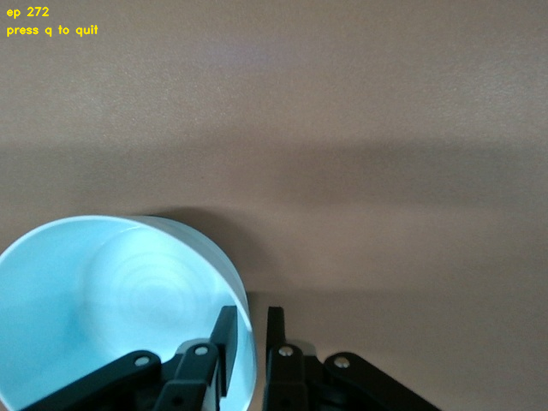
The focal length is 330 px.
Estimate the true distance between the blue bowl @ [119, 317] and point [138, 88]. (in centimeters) 11.9
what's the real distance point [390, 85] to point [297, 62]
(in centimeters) 4.3
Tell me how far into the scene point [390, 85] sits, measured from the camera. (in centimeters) 14.9
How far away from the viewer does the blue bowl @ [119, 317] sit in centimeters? 17.7
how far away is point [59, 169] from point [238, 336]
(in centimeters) 12.2
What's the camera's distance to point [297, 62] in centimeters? 15.0
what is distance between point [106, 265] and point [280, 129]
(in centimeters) 11.1
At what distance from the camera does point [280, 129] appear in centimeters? 15.6
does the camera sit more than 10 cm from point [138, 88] Yes
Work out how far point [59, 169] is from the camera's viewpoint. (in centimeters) 16.7
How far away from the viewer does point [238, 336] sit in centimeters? 15.3
